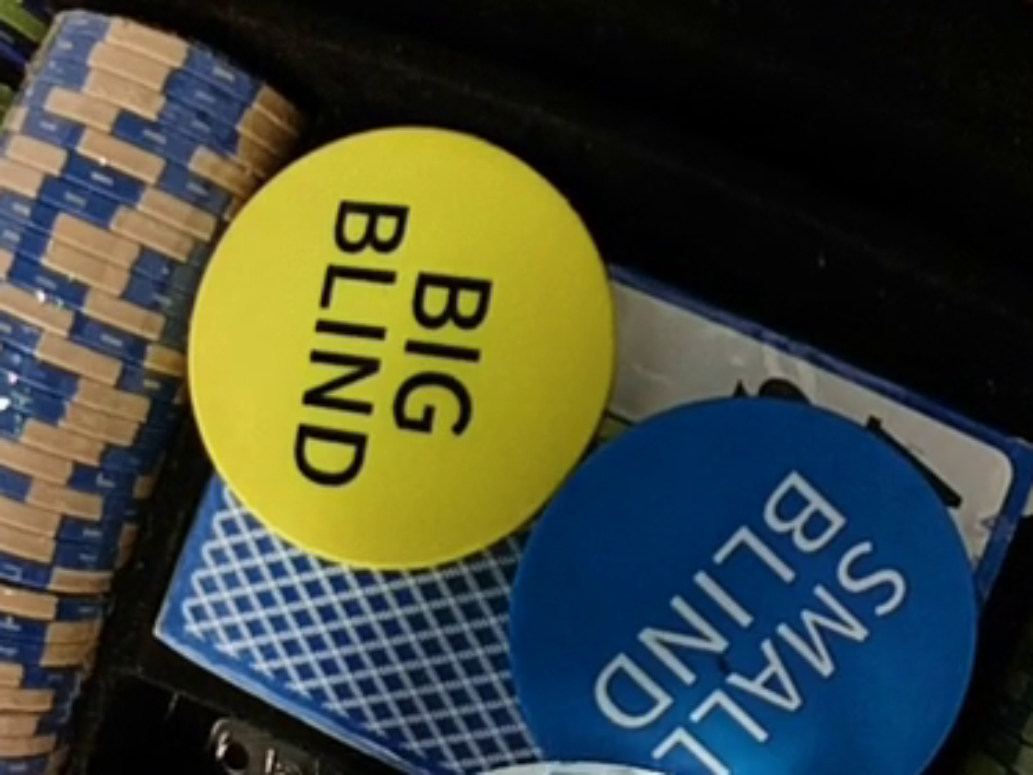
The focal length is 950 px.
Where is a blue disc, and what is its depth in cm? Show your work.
Location: (743, 588)
Edges: (536, 528), (964, 687)
Apparent span = √((964 − 536)² + (687 − 528)²) = 457 px
Actual span ≈ 4.9 cm
Distance = focal length × actual span ÷ apparent span = 950 × 4.9 ÷ 457 = 10.2 cm
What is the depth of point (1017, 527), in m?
0.10
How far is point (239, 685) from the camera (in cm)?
11.1
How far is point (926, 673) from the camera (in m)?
0.09
